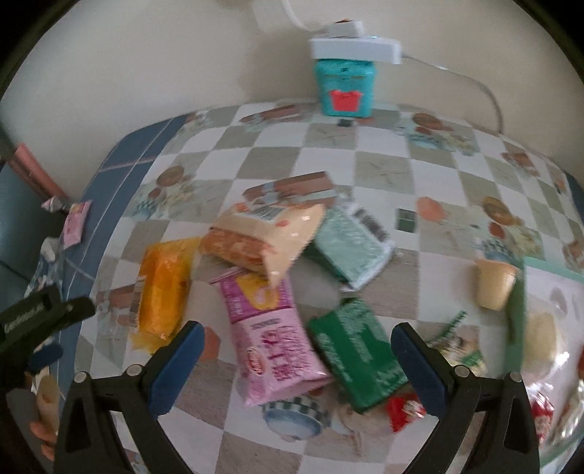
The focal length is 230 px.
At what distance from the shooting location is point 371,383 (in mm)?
121

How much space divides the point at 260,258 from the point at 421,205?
0.167 meters

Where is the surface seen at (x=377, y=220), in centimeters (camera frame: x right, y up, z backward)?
(7.5, 3.4, -19.6)

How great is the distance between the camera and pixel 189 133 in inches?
12.54

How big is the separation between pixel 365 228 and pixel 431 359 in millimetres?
112

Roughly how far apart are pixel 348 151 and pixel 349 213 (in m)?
0.118

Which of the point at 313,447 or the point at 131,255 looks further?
the point at 131,255

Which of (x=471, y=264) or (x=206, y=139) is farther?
(x=206, y=139)

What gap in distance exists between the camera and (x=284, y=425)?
135 mm

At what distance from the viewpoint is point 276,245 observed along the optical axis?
0.141 metres

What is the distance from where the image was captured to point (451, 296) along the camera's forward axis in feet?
0.514

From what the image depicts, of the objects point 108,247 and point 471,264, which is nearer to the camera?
point 471,264

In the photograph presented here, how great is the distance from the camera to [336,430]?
0.128m

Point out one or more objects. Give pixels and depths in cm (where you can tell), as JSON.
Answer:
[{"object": "teal box", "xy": [345, 87], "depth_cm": 22.5}, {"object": "white power strip", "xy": [356, 47]}, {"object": "plain cream wall", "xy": [146, 62]}]

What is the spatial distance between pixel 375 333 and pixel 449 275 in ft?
0.311

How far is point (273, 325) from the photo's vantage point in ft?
0.451

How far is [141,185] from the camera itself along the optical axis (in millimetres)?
280

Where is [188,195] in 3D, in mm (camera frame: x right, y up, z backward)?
(-133, 76, -248)
